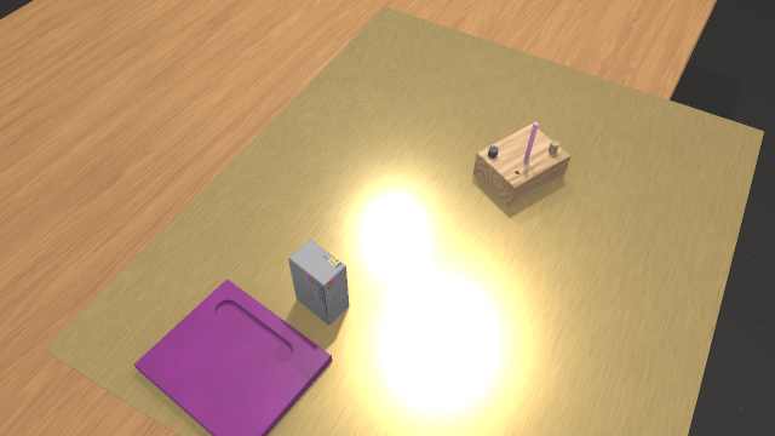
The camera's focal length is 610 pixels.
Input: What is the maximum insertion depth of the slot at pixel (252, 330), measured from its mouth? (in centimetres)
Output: 0.4 centimeters
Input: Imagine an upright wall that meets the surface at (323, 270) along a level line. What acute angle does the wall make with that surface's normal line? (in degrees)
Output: 0 deg
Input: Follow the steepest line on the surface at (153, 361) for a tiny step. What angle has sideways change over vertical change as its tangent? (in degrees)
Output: 90 deg
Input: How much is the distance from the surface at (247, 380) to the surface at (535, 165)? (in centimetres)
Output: 30.5 centimeters
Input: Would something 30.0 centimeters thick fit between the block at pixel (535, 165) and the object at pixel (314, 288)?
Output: no
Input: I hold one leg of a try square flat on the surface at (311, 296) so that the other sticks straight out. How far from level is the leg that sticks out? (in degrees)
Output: 0 deg
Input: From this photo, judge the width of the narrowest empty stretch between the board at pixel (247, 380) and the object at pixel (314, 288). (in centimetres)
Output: 2.1 centimeters
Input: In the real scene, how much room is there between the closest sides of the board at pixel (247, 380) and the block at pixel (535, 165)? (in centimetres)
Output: 21.3 centimeters
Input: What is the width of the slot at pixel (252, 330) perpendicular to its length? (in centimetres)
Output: 1.9 centimeters
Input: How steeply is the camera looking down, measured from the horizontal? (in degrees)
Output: 52 deg
